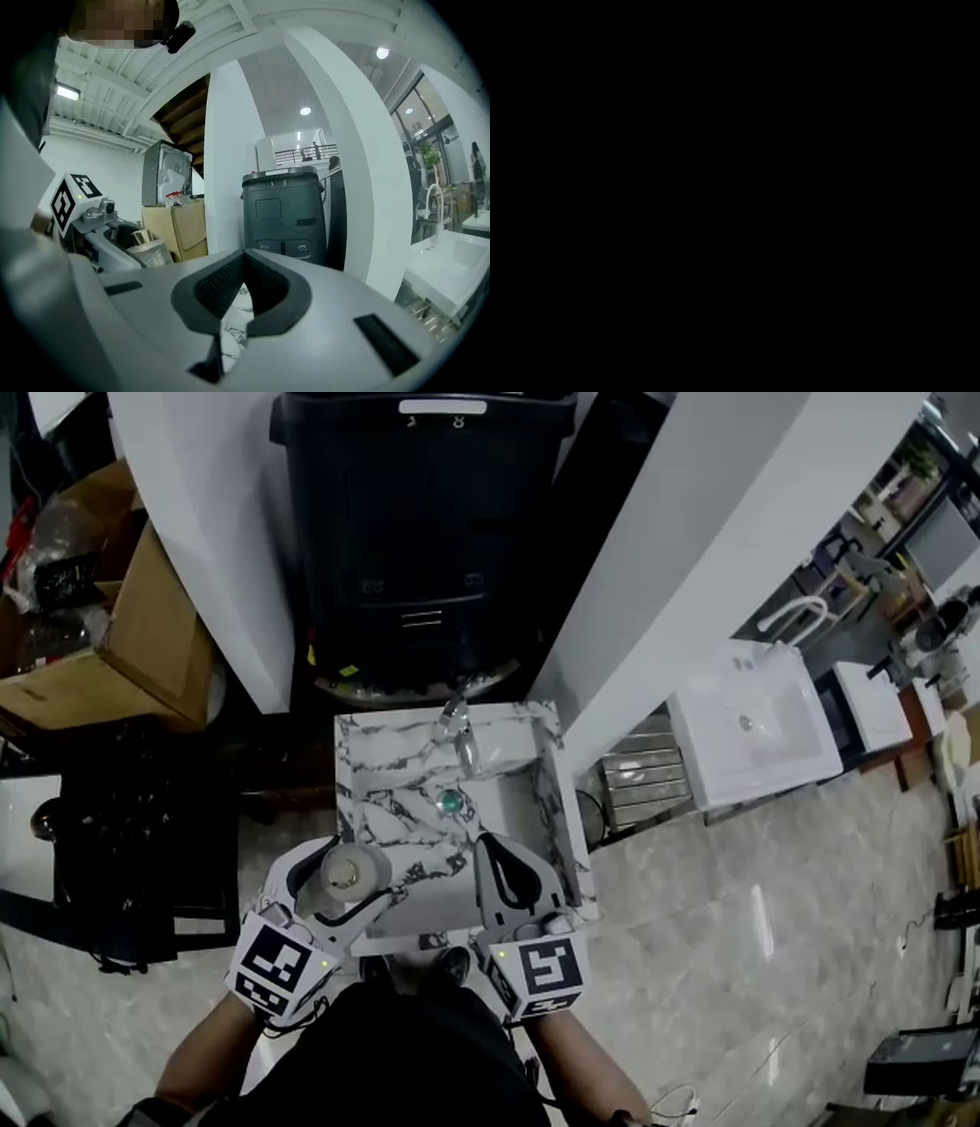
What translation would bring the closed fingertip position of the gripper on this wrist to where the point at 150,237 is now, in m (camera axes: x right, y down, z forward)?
(-0.135, 0.012, 0.032)

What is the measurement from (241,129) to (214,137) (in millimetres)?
726

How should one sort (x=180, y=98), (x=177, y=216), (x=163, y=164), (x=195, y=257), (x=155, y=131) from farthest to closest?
(x=155, y=131) → (x=180, y=98) → (x=163, y=164) → (x=195, y=257) → (x=177, y=216)

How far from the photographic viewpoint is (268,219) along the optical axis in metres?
0.696

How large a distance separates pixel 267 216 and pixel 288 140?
573.2 cm

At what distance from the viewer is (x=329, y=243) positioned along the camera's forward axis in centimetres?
78.3

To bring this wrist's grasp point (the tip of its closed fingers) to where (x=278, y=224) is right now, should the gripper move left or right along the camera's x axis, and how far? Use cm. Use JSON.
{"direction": "right", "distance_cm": 21.1}

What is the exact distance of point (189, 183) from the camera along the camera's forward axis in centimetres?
162.1

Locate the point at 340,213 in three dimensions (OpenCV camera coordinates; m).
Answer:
(0.712, 0.155, 0.719)

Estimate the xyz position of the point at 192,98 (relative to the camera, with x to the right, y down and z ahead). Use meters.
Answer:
(-0.784, -1.425, 1.343)

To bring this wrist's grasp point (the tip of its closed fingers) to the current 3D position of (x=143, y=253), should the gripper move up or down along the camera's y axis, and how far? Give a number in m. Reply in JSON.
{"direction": "down", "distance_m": 0.023}

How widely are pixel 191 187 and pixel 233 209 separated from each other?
99.7 centimetres

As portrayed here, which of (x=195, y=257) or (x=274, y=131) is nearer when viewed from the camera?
(x=195, y=257)

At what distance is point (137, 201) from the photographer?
90.93 inches

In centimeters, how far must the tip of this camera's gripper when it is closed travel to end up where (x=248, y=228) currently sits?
69.0

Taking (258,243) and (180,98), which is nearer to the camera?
(258,243)

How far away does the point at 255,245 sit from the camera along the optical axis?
2.366 ft

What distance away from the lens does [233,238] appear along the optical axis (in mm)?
943

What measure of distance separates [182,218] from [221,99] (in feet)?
3.769

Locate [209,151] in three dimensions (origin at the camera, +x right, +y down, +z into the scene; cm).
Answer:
(-26.6, -31.3, 81.2)

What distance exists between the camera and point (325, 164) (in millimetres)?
4891

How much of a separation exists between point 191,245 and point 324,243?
0.833m

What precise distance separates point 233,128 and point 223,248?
1161 mm

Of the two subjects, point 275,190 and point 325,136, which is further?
point 325,136

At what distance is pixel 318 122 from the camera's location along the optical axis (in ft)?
15.010

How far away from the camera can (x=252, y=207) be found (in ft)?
2.453

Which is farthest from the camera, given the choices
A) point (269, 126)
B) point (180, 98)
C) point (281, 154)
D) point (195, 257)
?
point (281, 154)
